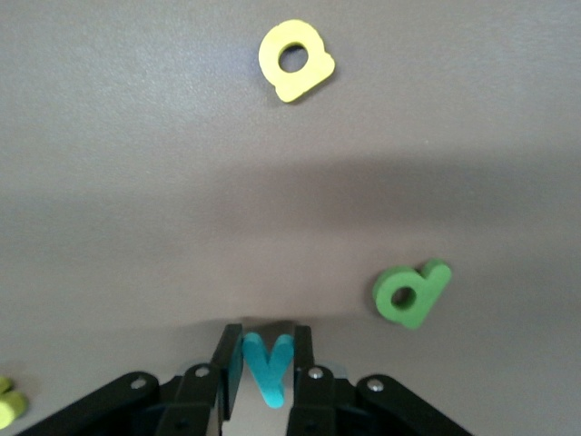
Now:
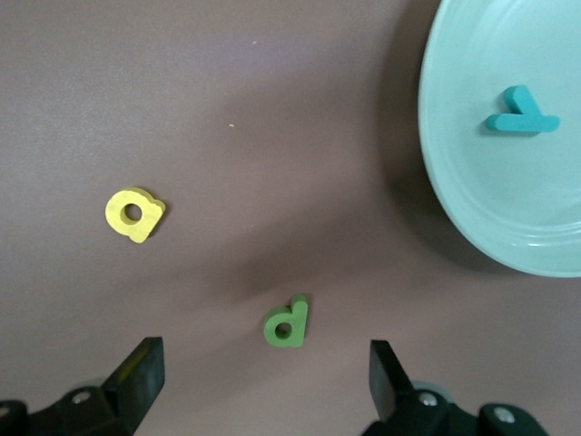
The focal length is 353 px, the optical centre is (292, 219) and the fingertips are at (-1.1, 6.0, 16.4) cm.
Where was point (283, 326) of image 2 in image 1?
[402, 293]
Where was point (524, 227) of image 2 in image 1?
out of view
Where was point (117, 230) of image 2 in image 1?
[265, 72]
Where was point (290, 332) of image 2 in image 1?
[412, 304]
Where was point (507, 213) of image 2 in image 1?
out of view
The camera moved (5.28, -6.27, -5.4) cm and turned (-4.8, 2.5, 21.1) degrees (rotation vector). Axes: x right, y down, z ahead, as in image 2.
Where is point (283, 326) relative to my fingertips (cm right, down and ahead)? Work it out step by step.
In image 1: (402, 293)
Lens distortion: small
Corrected for the turn = (402, 293) rotated by (4.8, -2.5, -21.1) degrees = (398, 222)
Shift in x = 398 - 283 = 115 px
Pixels from centre = 398 - 292 = 106 px
Depth = (focal length × move right - pixels from centre × move ahead) / shift = (353 × 5.28 - 106 × (-5.4)) / 115 = (1863.84 - (-572.4)) / 115 = 2436.24 / 115 = 21.2 cm
Right of the camera = (x - centre x) × depth / focal length = (283 - 292) × 21.2 / 353 = -0.5 cm
Down from the camera = (y - centre y) × depth / focal length = (326 - 219) × 21.2 / 353 = 6.4 cm
Offset = (right, down, depth) - fingertips = (-0.5, 6.4, 21.2) - (-1.1, 6.0, 16.4) = (0.6, 0.4, 4.8) cm
Between the fingers? no
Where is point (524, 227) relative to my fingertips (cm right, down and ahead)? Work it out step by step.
In image 1: out of view, so can't triangulate
Estimated depth ≈ 19.9 cm
Right of the camera = (x - centre x) × depth / focal length = (524 - 292) × 19.9 / 353 = 13.1 cm
Down from the camera = (y - centre y) × depth / focal length = (227 - 219) × 19.9 / 353 = 0.5 cm
Offset = (right, down, depth) - fingertips = (13.1, 0.5, 19.9) - (-1.1, 6.0, 16.4) = (14.2, -5.5, 3.5) cm
Between the fingers? no
